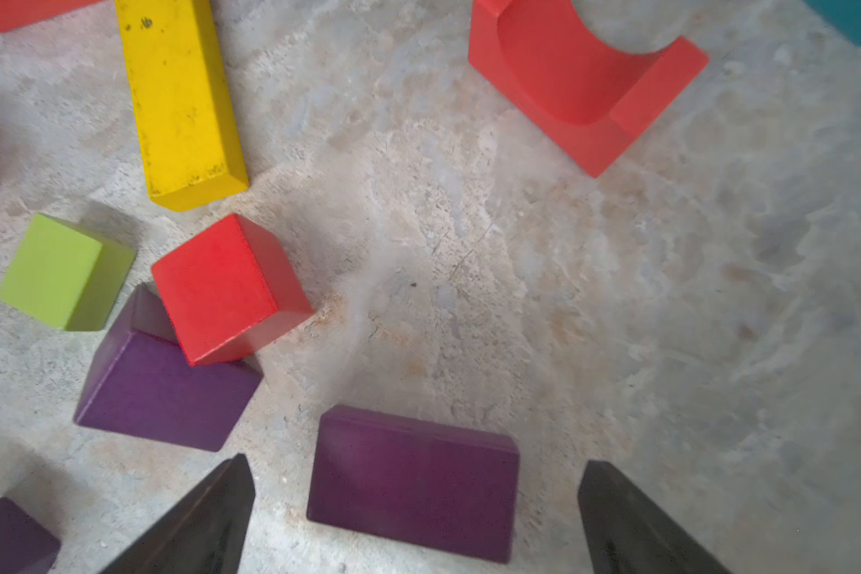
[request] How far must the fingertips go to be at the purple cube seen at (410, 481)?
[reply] 0.008 metres.
